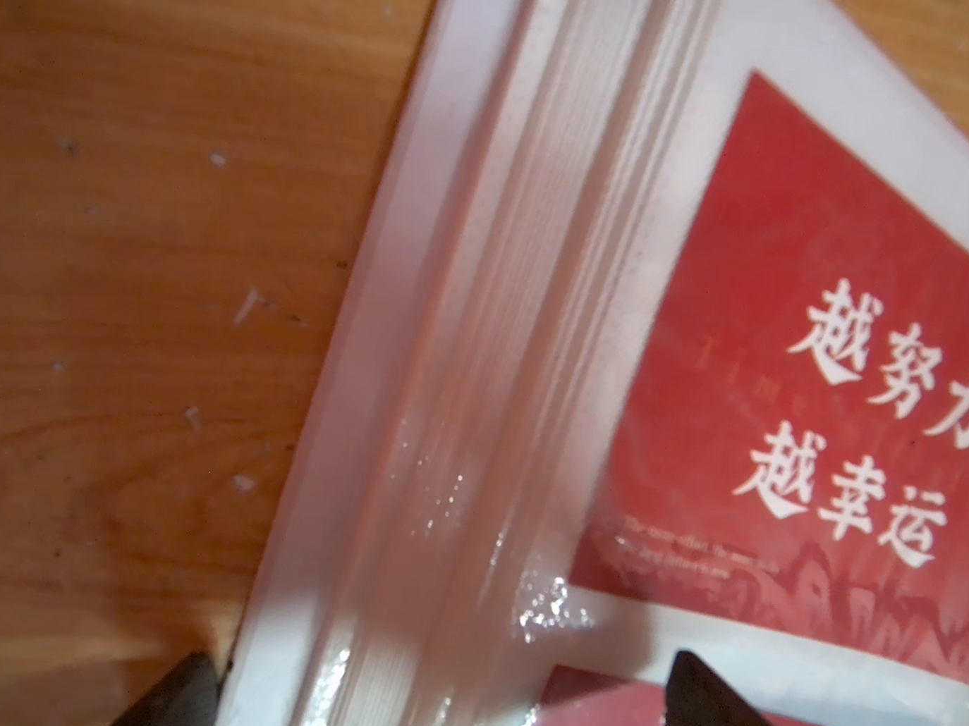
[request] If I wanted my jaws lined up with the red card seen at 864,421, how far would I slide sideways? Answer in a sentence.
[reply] The lateral shift required before the jaws line up with the red card seen at 864,421 is 3.8 inches right.
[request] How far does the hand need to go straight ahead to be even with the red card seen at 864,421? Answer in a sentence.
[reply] The axial distance from the jaws to the red card seen at 864,421 is 1.3 inches.
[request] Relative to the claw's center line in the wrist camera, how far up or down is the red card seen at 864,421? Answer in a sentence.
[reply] In the gripper's frame, the red card seen at 864,421 sits relative to its pointing line, up or down, at 1.5 inches up.
